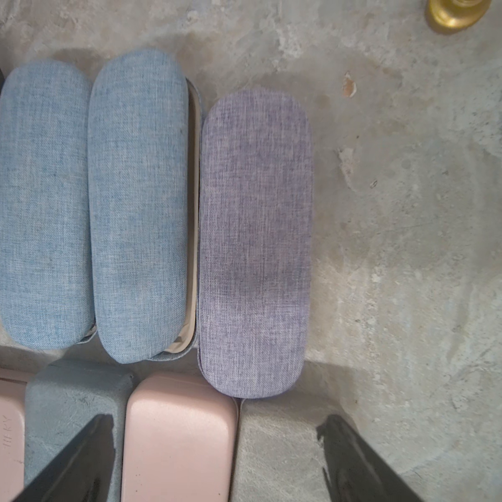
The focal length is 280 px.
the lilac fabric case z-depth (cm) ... 14.6
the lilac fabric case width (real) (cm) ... 5.8
